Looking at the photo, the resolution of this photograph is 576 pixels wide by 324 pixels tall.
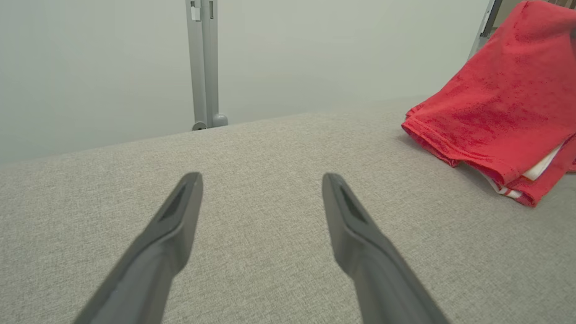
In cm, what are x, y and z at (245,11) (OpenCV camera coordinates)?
(-9.6, -34.3, 68.1)

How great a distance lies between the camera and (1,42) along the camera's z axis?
1.493ft

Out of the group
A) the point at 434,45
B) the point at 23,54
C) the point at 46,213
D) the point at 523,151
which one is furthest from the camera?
the point at 434,45

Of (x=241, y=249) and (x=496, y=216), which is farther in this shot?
(x=496, y=216)

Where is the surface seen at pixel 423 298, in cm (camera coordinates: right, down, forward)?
(2.8, 2.9, 6.6)

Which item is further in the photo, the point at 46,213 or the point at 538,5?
the point at 538,5

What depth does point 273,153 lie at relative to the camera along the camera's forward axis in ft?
1.215

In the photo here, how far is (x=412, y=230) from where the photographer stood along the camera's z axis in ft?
0.925

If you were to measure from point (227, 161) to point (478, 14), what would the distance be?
3.808 ft

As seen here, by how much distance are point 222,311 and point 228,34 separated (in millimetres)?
636

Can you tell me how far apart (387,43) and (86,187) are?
0.926 metres

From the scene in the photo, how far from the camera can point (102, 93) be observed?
583mm

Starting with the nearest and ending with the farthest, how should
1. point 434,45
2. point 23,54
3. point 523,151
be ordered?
1. point 523,151
2. point 23,54
3. point 434,45

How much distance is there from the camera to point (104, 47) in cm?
54.8

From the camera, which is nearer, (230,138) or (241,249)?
(241,249)

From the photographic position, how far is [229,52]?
707 millimetres

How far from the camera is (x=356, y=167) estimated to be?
14.16 inches

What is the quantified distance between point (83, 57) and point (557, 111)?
28.51 inches

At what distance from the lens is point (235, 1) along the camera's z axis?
2.165 feet

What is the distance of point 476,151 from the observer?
15.07 inches

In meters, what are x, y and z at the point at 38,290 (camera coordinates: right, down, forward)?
(-0.171, 0.089, 0.182)

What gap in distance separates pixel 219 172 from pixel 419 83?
101.3 cm

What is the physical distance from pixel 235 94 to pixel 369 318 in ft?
2.446
